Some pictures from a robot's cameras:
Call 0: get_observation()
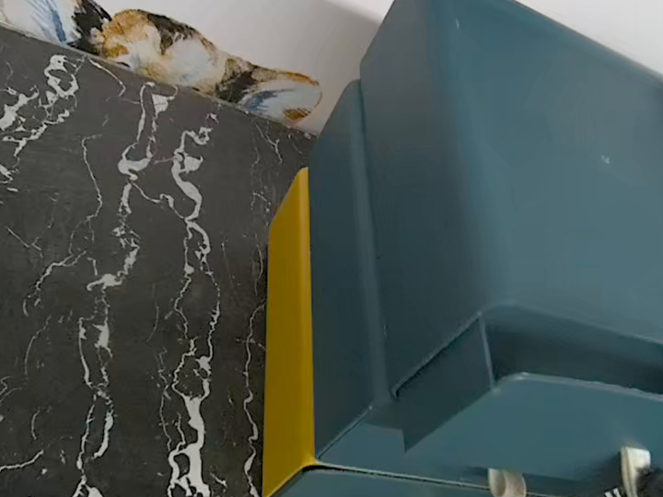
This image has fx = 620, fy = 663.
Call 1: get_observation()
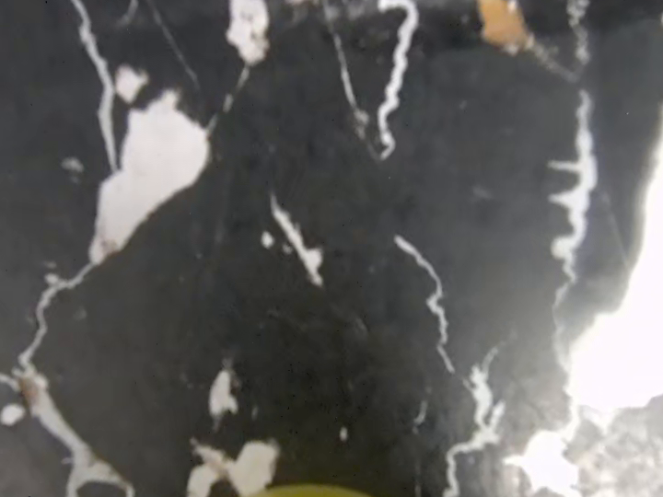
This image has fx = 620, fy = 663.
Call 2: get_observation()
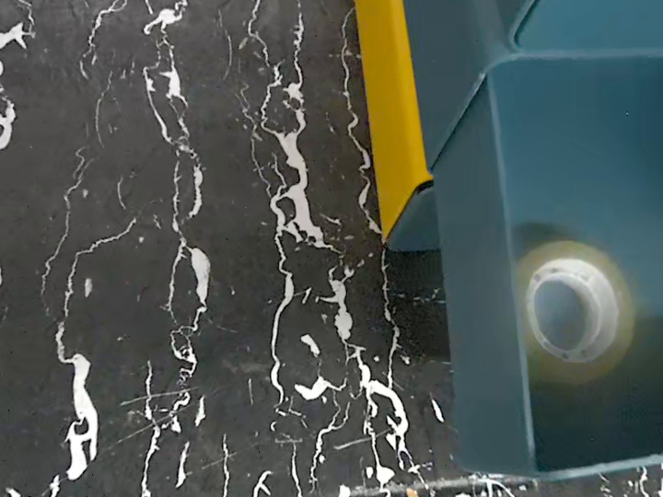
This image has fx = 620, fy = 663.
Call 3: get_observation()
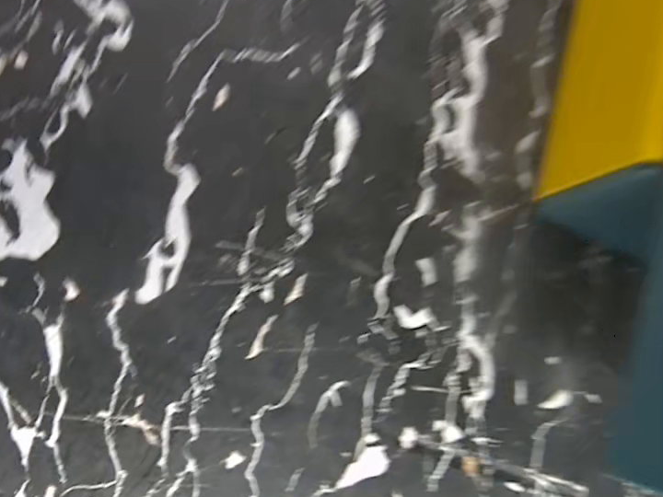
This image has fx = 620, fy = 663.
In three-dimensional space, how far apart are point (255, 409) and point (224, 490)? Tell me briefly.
About 1.2 in.
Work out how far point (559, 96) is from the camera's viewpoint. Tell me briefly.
Approximately 12.0 in.
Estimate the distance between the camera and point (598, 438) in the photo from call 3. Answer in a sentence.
Point (598, 438) in the photo from call 3 sits about 11.4 in away.
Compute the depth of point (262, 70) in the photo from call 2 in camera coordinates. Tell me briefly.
Looks like 13.6 in.
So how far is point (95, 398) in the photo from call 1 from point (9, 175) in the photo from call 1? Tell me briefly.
1.2 in or so.
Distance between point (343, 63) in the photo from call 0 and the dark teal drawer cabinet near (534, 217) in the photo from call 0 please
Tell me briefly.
Roughly 14.0 in in a straight line.
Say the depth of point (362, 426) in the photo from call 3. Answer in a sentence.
The depth is 10.0 in.
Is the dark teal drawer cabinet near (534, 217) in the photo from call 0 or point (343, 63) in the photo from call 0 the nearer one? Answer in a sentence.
The dark teal drawer cabinet near (534, 217) in the photo from call 0 is closer to the camera.
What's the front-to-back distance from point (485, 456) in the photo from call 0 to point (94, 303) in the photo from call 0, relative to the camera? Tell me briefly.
Roughly 5.0 in.
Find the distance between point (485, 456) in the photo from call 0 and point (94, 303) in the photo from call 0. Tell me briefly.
Close to 10.1 in.
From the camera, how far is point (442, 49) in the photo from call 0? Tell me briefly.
Roughly 11.5 in from the viewpoint.
